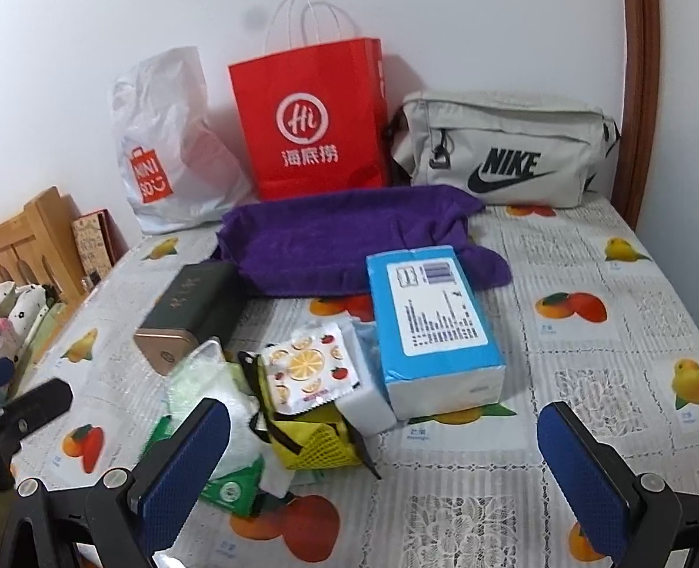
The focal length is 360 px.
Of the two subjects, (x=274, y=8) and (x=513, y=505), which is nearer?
(x=513, y=505)

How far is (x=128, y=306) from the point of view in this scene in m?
0.47

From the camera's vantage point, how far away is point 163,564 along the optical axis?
18.9 cm

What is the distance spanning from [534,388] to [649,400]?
4.65 inches

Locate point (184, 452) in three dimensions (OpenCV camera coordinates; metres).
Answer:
(-0.044, 0.042, 0.079)

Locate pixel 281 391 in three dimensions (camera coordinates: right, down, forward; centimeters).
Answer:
(-5.1, 7.8, 25.4)

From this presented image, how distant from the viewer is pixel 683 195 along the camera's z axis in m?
0.41

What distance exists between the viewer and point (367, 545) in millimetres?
199

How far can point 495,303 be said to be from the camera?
36.7 centimetres

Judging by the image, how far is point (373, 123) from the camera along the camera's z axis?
1.716 feet

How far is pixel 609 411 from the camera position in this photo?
235 mm

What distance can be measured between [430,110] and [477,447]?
474 mm

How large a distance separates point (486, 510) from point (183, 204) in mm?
621

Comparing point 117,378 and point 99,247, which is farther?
point 99,247

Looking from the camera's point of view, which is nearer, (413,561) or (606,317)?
(413,561)

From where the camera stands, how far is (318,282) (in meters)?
0.40

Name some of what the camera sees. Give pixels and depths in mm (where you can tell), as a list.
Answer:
- fruit-printed wipe packet [309, 368]: 261 mm
- yellow mesh pouch [317, 441]
- purple towel [330, 246]: 500 mm
- grey Nike bag [505, 150]: 484 mm
- white plastic bag [164, 133]: 503 mm
- table [582, 310]: 332 mm

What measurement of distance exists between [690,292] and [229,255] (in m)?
0.75
